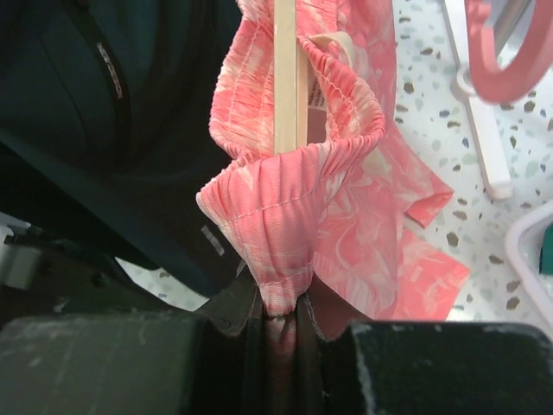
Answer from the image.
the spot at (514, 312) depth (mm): 458
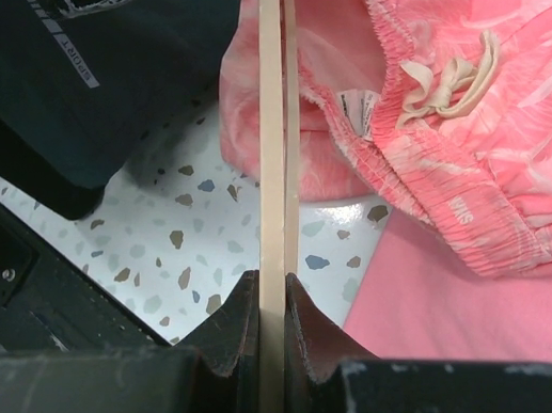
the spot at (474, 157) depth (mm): 262
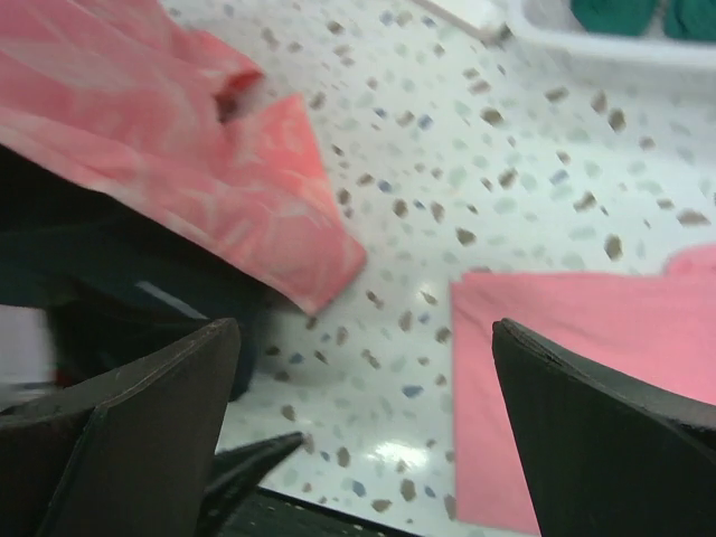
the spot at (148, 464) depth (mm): 90
